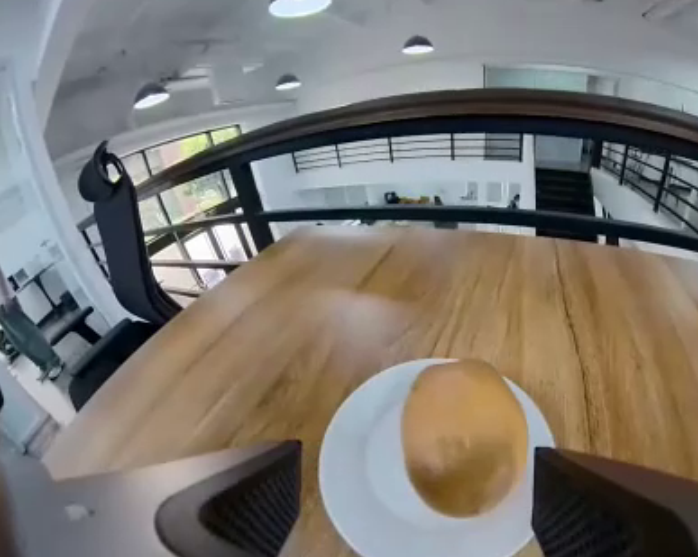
[request] Locate a small white plate with one point. If it isn't there, say "missing".
[reply] x=358, y=516
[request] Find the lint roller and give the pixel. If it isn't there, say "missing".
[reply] missing
[request] I'd like the distance from the camera to the black railing at x=431, y=128. If it isn't there, say "missing".
[reply] 18.1 inches
